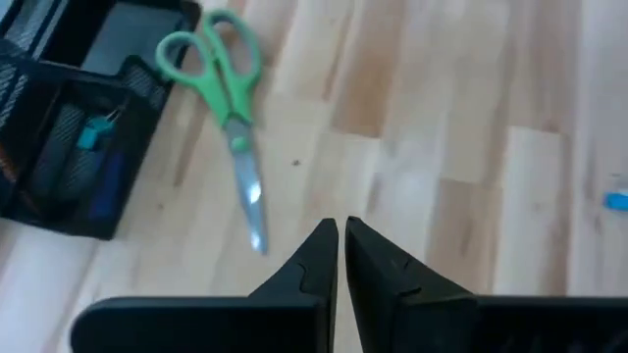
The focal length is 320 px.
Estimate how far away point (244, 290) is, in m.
0.21
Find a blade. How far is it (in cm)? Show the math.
Position in the image: (236, 127)
Edge pixels: (235, 119), (265, 253)
Size in the image = sqrt((265 - 235)**2 + (253 - 119)**2) = 137 px
Physical size ~ 10.3 cm
Distance from the camera = focal length * physical size / size in the image = 320 * 10.3 / 137 = 24.1 cm
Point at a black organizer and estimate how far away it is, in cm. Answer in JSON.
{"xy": [79, 76], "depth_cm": 21.9}
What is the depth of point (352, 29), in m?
0.26
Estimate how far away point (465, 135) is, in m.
0.23
